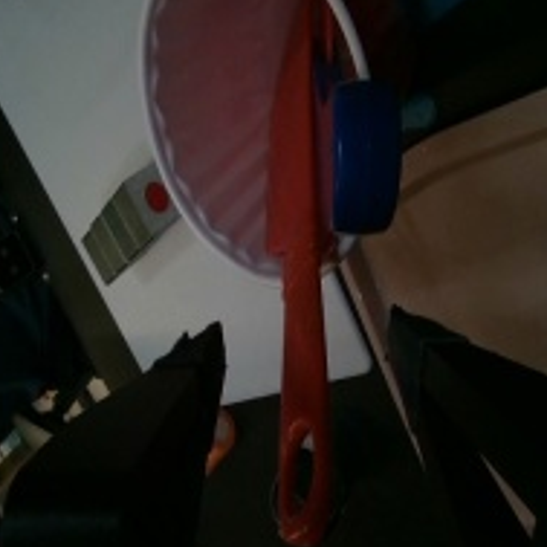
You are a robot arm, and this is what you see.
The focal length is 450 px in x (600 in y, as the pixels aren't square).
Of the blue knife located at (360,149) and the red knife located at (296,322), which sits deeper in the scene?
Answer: The red knife, it's more distant.
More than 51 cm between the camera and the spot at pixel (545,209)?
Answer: No.
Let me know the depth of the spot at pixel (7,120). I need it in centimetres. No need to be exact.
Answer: Around 45 cm.
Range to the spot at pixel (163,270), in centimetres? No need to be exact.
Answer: It's about 41 cm away.
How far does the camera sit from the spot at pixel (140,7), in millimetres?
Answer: Around 313 mm.
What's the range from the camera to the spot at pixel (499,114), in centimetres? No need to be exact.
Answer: Somewhere near 21 cm.
